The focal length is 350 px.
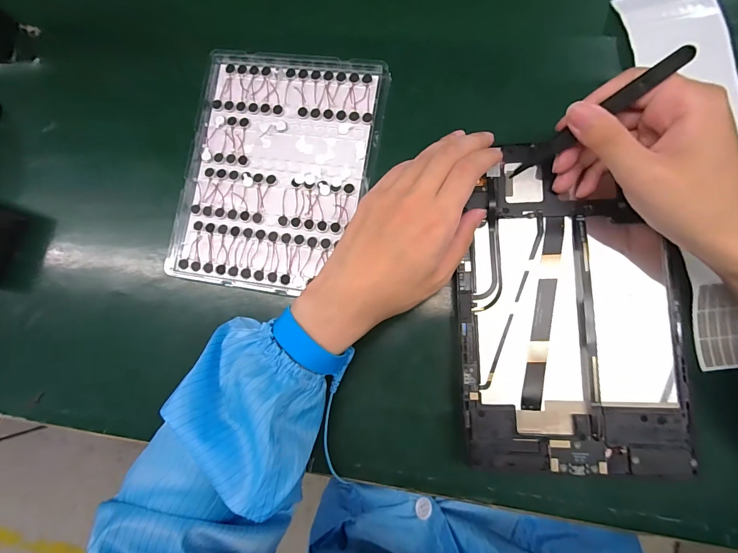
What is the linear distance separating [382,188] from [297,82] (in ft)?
0.514

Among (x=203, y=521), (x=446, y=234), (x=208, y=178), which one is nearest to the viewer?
(x=446, y=234)

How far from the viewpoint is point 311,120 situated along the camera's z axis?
1.041 ft

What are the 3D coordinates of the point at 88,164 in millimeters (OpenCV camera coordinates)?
(-272, -108, 345)

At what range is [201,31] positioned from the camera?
1.275ft

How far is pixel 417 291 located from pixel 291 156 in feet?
0.568

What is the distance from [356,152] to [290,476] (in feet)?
0.830

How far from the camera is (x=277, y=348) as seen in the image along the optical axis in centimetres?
23.7

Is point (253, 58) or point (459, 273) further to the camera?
point (253, 58)

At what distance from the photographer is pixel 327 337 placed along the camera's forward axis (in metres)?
0.237

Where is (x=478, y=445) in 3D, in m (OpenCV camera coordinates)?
(0.077, 0.119, 0.249)

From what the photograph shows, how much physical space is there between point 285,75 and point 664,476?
0.428m

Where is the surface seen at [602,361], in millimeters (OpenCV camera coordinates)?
(190, 69, 288)

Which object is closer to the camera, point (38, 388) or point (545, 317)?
point (545, 317)

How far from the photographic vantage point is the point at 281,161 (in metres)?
0.316

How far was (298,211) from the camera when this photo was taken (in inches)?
12.20

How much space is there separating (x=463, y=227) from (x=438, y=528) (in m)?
0.291

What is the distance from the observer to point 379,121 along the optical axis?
311 millimetres

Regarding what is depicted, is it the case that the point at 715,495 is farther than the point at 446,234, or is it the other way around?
the point at 715,495

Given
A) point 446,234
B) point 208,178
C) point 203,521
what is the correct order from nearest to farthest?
point 446,234 → point 203,521 → point 208,178

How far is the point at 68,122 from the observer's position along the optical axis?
0.347 meters

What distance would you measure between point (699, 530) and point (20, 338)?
584 mm

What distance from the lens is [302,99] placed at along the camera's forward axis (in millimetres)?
321
